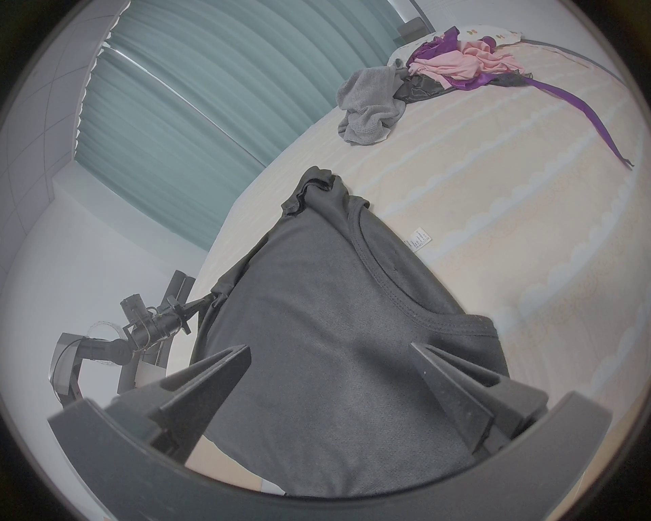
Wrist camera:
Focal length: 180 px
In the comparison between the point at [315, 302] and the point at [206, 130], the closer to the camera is the point at [315, 302].
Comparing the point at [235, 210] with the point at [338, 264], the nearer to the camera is the point at [338, 264].
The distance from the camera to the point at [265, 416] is 15 centimeters.
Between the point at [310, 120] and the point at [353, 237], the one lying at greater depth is the point at [310, 120].
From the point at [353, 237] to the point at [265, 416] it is 23 centimeters.
